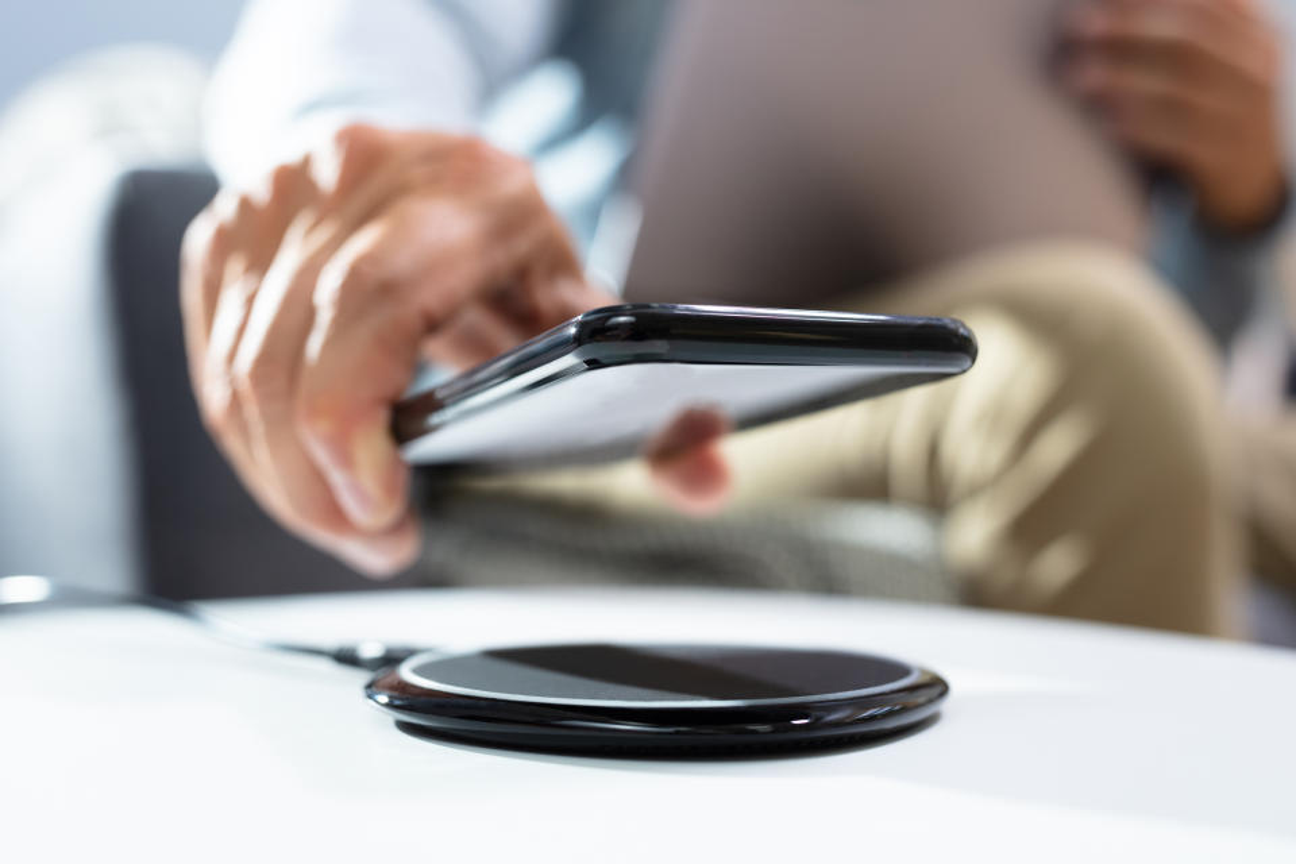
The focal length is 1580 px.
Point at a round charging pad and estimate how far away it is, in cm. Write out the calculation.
Pixel: (658, 697)
Edge pixels: (366, 693), (941, 697)
Apparent size = sqrt((941 - 366)^2 + (697 - 693)^2) = 575 px
Physical size ≈ 9.9 cm
Depth = focal length * physical size / apparent size = 1580 * 9.9 / 575 = 27.2 cm
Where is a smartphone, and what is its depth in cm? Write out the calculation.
Pixel: (664, 381)
Edge pixels: (393, 425), (968, 332)
Apparent size = sqrt((968 - 393)^2 + (425 - 332)^2) = 582 px
Physical size ≈ 10.6 cm
Depth = focal length * physical size / apparent size = 1580 * 10.6 / 582 = 28.8 cm
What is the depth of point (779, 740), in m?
0.260
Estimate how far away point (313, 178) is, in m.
0.418
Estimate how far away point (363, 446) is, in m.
0.381
